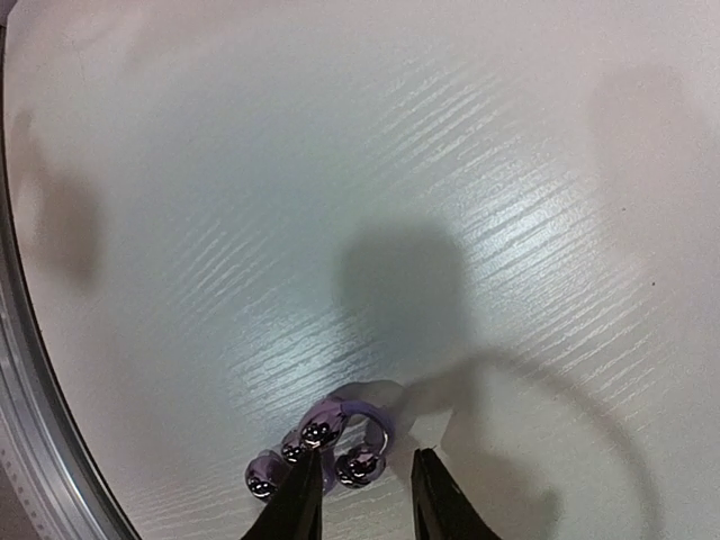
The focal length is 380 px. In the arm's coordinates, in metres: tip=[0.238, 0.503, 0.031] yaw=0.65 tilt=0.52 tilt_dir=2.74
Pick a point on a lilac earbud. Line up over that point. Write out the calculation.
Lilac earbud: at (322, 417)
Going straight down, the gripper lands at: (372, 457)
Offset right in the image ≈ -0.014 m
Offset up in the image ≈ 0.012 m
Image right, in the arm's axes = (cos(yaw), sin(yaw)) = (cos(0.65), sin(0.65)) = (0.796, 0.605)
Image up, in the arm's axes = (-sin(yaw), cos(yaw)) = (-0.605, 0.796)
Move = offset right * image right + offset up * image up = -0.014 * (0.796, 0.605) + 0.012 * (-0.605, 0.796) = (-0.018, 0.001) m
Goal = tip + move = (0.238, 0.503) + (-0.018, 0.001) = (0.220, 0.504) m
Length of the move = sqrt((-0.018)^2 + 0.001^2) = 0.018 m
Lined up before moving (within 0.02 m)? 0.018 < 0.02, so yes
